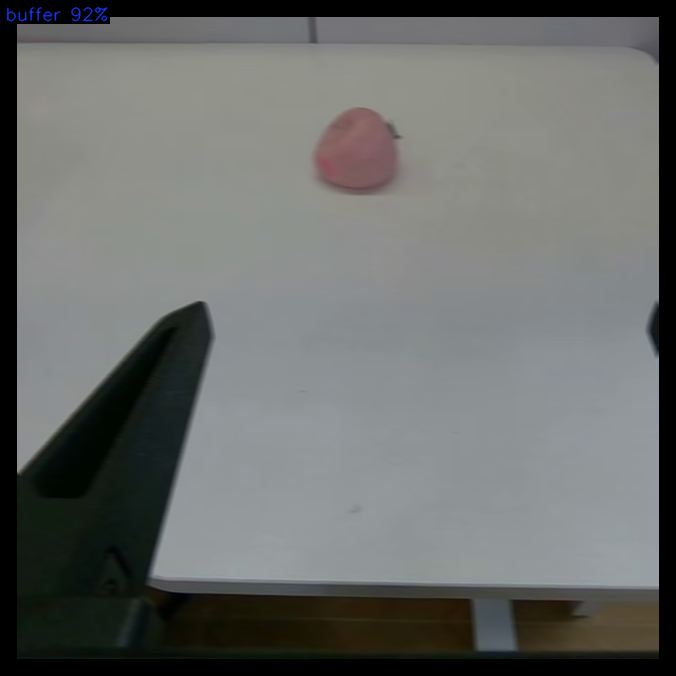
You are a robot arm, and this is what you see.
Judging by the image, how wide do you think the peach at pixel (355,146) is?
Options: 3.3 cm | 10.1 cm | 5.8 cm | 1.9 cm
5.8 cm
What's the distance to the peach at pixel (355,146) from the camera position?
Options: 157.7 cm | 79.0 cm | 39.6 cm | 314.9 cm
39.6 cm
